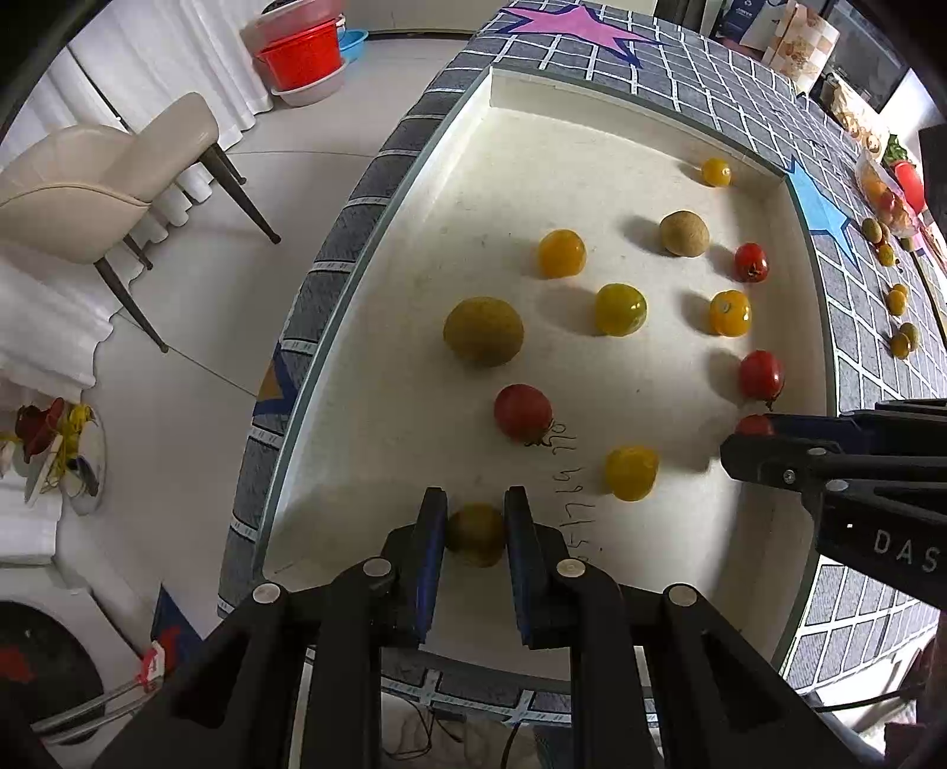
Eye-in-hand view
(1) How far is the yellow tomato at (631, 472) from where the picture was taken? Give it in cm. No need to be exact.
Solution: 11 cm
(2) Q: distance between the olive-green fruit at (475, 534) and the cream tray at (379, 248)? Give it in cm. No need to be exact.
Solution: 11 cm
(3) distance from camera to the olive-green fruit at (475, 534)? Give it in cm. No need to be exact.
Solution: 11 cm
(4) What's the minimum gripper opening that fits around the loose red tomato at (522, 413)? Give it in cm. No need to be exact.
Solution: 2 cm
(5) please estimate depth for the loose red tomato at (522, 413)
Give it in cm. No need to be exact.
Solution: 12 cm
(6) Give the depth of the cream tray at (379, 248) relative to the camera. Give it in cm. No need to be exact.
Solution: 12 cm
